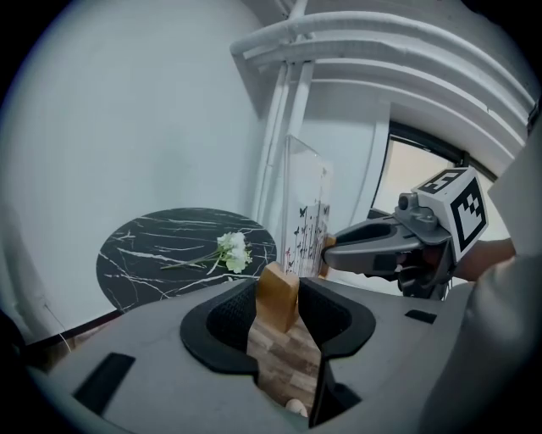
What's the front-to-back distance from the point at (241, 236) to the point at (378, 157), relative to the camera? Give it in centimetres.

19.1

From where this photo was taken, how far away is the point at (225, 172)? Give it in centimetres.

100.8

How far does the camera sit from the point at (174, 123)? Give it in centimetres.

55.7

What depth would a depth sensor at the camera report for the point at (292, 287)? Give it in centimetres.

9.4

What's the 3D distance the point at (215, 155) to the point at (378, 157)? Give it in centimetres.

117.0

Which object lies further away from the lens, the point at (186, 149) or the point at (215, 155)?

point at (215, 155)

